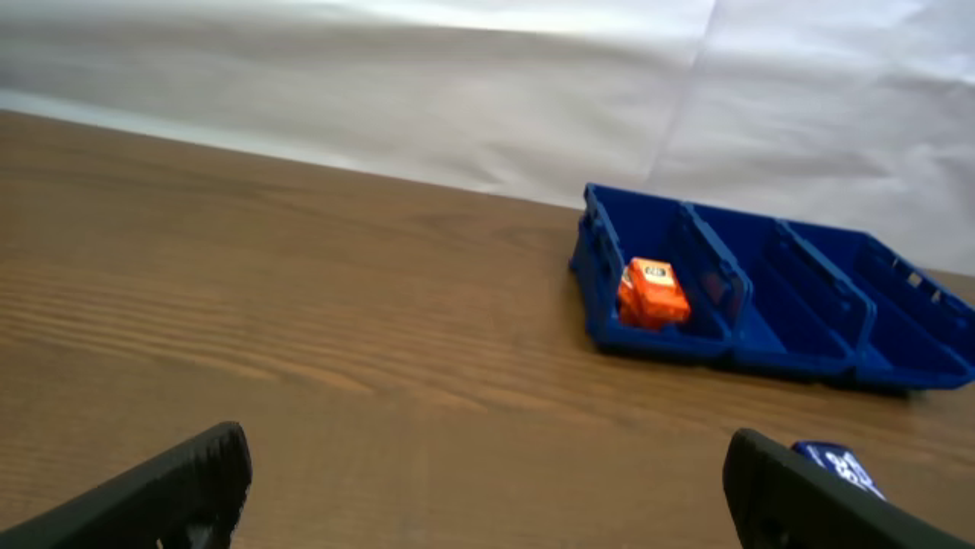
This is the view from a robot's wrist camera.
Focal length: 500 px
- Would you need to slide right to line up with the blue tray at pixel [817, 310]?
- Yes.
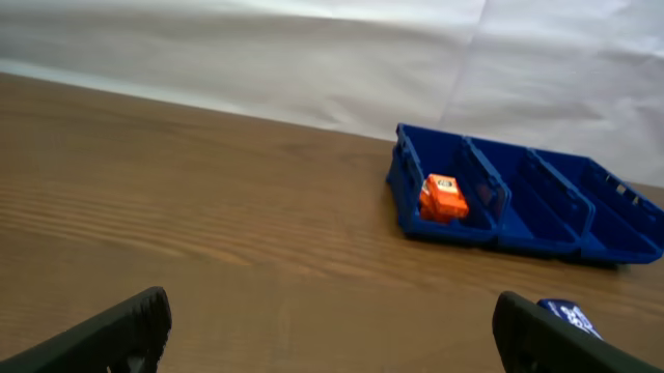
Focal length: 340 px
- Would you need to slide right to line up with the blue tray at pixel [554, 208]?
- Yes.
